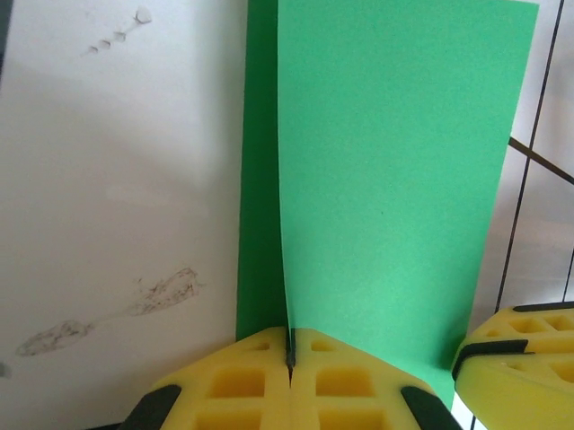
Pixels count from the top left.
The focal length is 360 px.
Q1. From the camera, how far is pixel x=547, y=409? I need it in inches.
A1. 3.9 in

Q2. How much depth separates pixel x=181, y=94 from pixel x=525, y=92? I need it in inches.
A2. 3.5 in

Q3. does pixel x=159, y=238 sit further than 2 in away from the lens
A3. yes

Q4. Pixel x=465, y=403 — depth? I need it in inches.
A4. 4.6 in

